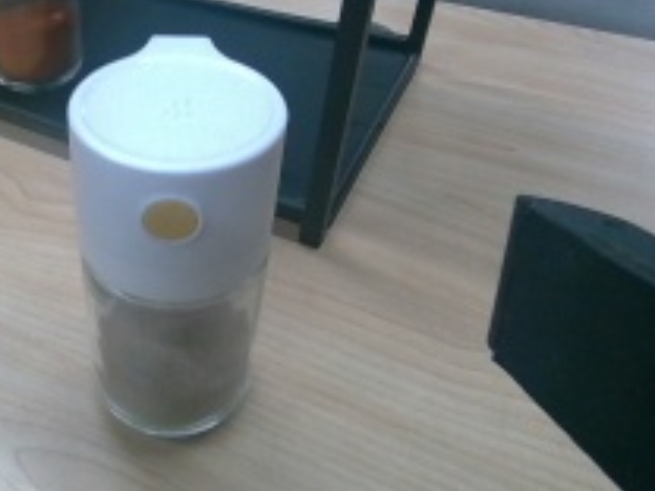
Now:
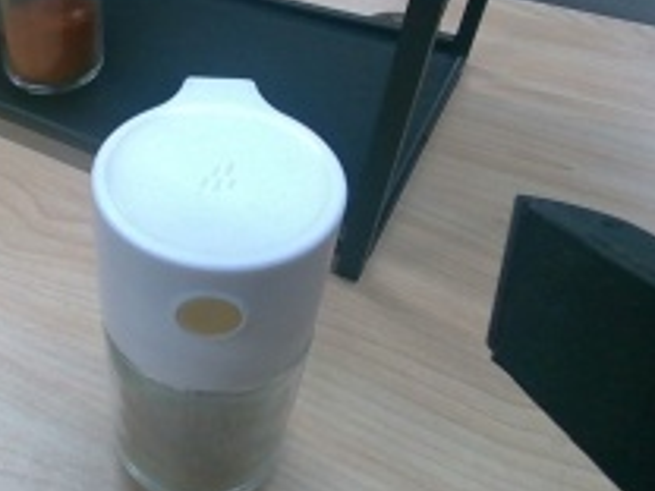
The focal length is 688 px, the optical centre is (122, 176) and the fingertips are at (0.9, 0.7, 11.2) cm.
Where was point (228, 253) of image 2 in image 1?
[184, 160]
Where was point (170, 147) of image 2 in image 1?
[137, 86]
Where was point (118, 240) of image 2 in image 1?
[91, 155]
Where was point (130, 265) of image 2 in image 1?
[102, 178]
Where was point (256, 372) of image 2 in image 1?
[215, 280]
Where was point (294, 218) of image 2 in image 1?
[242, 135]
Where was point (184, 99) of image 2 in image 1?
[149, 51]
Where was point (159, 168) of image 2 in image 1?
[126, 101]
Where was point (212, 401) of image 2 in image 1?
[177, 313]
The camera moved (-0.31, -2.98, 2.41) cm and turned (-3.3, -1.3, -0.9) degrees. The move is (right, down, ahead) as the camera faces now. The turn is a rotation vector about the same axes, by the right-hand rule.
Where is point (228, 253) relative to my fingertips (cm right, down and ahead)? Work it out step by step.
In image 1: (184, 160)
Lens distortion: small
With the camera's turn undone = (184, 160) rotated by (3.3, 1.3, 0.9) degrees = (201, 121)
Shift in y = 121 - 253 = -132 px
Pixels from centre = 121 - 176 = -55 px
Depth = (focal length * move down - pixels from centre * move ahead) / shift = (688 * (-2.98) - (-55) * 2.41) / (-132) = (-2050.24 - (-132.55)) / (-132) = -1917.69 / (-132) = 14.5 cm
Right of the camera = (x - centre x) * depth / focal length = (228 - 122) * 14.5 / 688 = 2.2 cm
Down from the camera = (y - centre y) * depth / focal length = (253 - 176) * 14.5 / 688 = 1.6 cm
Offset = (right, down, depth) - fingertips = (2.2, 1.6, 14.5) - (0.9, 0.7, 11.2) = (1.3, 0.9, 3.3) cm
Would the fingertips close on that exact spot? no
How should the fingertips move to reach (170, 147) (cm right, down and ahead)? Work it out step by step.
In image 1: (137, 86)
Lens distortion: small
With the camera's turn undone = (137, 86) rotated by (3.3, 1.3, 0.9) degrees = (155, 46)
Shift in y = 46 - 147 = -101 px
Pixels from centre = 46 - 176 = -130 px
Depth = (focal length * move down - pixels from centre * move ahead) / shift = (688 * (-2.98) - (-130) * 2.41) / (-101) = (-2050.24 - (-313.3)) / (-101) = -1736.94 / (-101) = 17.2 cm
Right of the camera = (x - centre x) * depth / focal length = (170 - 122) * 17.2 / 688 = 1.2 cm
Down from the camera = (y - centre y) * depth / focal length = (147 - 176) * 17.2 / 688 = -0.7 cm
Offset = (right, down, depth) - fingertips = (1.2, -0.7, 17.2) - (0.9, 0.7, 11.2) = (0.3, -1.4, 6.0) cm
Would the fingertips close on that exact spot? no
